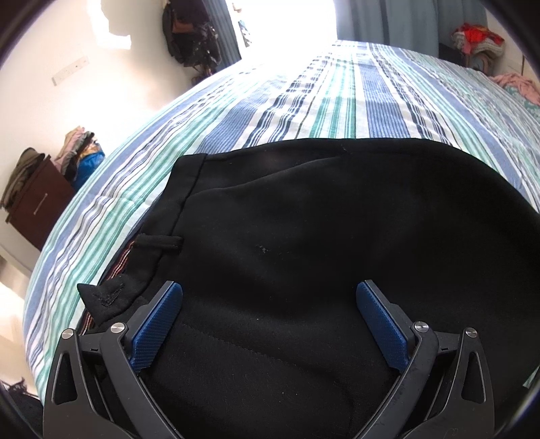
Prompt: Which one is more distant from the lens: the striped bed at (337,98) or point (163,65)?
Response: Point (163,65)

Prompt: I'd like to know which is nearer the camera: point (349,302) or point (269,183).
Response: Point (349,302)

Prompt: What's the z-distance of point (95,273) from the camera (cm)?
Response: 14.6 centimeters

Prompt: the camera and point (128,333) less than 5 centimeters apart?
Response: No

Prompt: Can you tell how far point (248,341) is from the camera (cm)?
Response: 9.2 centimeters

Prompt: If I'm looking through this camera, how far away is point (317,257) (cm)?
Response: 11.3 centimeters

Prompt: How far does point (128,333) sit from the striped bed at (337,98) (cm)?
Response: 34.3 centimeters

